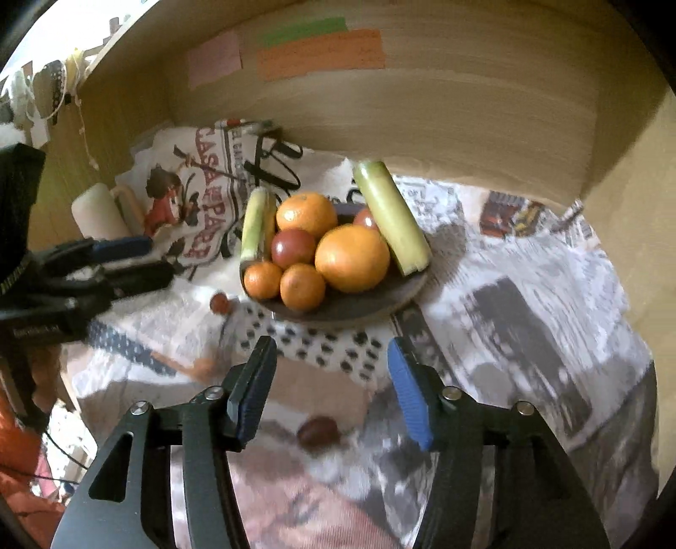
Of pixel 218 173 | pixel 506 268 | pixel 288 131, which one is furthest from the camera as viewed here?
pixel 288 131

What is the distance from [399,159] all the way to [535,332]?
29.6cm

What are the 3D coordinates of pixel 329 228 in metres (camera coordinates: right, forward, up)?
(-0.002, 0.270, 0.053)

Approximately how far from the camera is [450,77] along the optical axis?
0.23 m

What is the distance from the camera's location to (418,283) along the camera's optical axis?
212 mm

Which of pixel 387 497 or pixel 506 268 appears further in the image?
pixel 506 268

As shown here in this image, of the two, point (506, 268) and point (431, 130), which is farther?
point (431, 130)

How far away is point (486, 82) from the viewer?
0.709 ft

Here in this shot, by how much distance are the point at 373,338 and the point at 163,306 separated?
226 mm

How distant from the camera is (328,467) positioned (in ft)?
0.42

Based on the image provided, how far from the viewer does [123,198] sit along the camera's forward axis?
13.36 inches

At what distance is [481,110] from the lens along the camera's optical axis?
24.8 cm

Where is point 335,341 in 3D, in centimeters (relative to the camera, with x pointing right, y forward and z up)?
(0.3, 20.2, -4.9)

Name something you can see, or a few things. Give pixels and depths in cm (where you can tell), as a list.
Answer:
- dark plate (363, 306): 21.1 cm
- white roll (99, 211)
- wooden back wall (423, 106): 28.0 cm

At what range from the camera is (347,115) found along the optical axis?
332mm

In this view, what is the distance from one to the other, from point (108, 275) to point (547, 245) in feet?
1.53

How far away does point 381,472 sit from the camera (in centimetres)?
11.9

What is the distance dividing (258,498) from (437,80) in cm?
45.4
